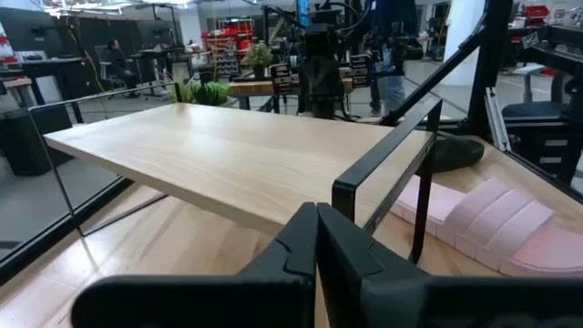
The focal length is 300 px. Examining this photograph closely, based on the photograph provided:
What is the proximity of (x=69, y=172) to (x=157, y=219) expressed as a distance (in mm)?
3113

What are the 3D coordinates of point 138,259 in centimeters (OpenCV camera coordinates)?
(-19.2, 11.4, 36.2)

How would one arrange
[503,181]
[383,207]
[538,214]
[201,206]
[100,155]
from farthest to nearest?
[503,181]
[538,214]
[100,155]
[201,206]
[383,207]

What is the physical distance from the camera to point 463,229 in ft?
1.137

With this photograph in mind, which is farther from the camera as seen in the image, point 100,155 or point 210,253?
point 210,253

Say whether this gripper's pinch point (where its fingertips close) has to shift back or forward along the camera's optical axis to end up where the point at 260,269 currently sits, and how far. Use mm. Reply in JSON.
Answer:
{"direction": "back", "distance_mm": 49}

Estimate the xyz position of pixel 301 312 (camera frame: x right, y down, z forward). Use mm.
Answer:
(1, 18, 36)

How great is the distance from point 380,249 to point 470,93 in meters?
0.853

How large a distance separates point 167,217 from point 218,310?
45.6cm

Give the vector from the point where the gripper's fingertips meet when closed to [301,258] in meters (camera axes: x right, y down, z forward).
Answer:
(-0.008, 0.001, -0.045)

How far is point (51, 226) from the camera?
1.366 ft

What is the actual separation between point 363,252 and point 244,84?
1.823 m

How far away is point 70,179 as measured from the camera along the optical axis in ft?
8.804

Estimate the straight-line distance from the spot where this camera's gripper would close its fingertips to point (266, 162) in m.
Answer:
0.121

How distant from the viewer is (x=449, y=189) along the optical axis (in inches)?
17.39

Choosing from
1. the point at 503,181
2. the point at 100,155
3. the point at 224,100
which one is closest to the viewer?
the point at 100,155

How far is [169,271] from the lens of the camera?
1.115 feet

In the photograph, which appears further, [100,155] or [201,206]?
[100,155]

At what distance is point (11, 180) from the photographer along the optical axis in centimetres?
275.3

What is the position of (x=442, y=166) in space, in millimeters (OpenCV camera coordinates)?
(266, -1, 525)

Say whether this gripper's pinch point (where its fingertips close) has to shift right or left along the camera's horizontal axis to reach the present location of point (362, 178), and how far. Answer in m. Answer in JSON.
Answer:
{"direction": "right", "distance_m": 0.022}

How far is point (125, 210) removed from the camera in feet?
1.549

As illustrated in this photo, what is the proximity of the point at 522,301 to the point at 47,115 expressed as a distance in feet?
12.613

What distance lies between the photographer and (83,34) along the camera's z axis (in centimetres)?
352.3

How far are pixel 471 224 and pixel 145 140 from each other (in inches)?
14.56

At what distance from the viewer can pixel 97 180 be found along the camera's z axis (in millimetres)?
2636

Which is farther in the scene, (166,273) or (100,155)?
(166,273)
